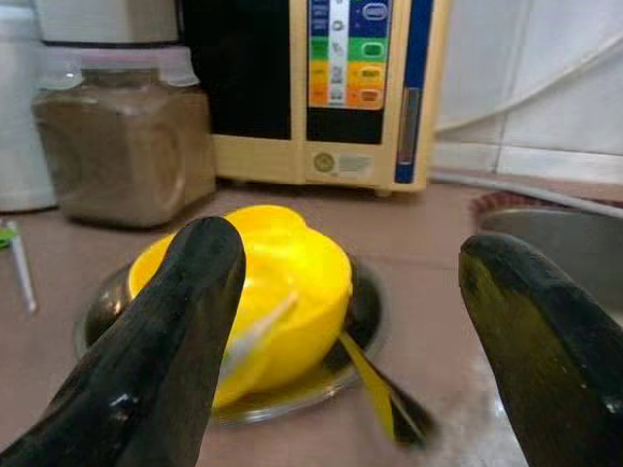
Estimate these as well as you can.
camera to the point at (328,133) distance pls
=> 0.402 metres.
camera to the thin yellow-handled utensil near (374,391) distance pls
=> 0.183 metres.
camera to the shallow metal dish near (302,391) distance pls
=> 0.188 metres.
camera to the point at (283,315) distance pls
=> 0.191 metres.
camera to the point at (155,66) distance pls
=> 0.334 metres.
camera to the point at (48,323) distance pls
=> 0.264 metres.
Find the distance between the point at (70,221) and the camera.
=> 0.390 metres.
